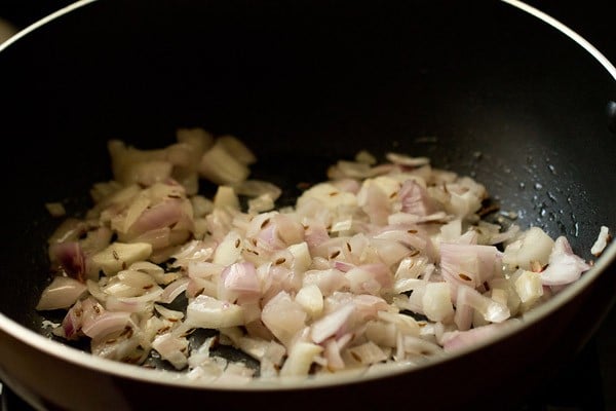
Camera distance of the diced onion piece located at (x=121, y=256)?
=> 338 mm
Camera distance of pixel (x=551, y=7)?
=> 360 mm
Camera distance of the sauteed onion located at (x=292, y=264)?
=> 324 mm
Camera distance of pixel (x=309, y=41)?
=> 364 mm
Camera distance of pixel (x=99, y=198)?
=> 362 mm
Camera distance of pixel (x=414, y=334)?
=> 309 mm
